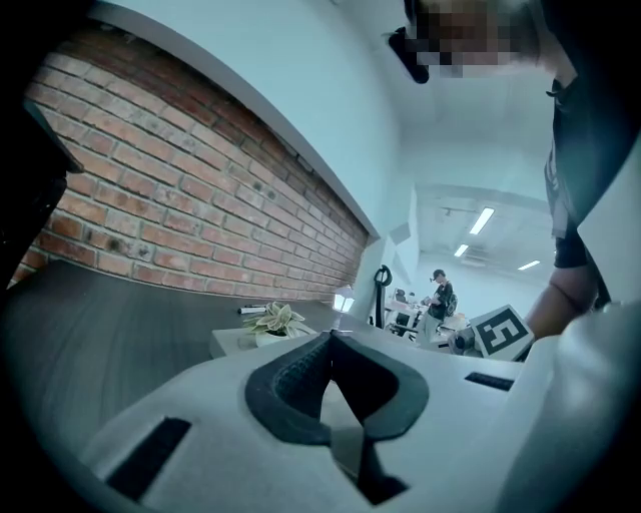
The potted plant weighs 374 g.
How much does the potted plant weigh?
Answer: The potted plant weighs 374 g.
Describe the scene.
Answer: A fisheye view from a gripper shows a dark tabletop beside a red brick wall, with a small potted plant on the table. Someone with a blurred face leans in at the right, near a white block with a black square pattern. Behind them, another person stands in a bright white room with ceiling lights.
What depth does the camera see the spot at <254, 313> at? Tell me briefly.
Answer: About 477 millimeters.
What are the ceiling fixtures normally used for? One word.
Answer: Lighting
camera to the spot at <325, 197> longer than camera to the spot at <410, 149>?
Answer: nope
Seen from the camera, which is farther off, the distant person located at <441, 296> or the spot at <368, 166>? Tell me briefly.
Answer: Farther: the distant person located at <441, 296>
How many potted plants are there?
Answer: Just one
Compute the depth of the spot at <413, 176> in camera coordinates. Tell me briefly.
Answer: Approximately 1393 millimeters.
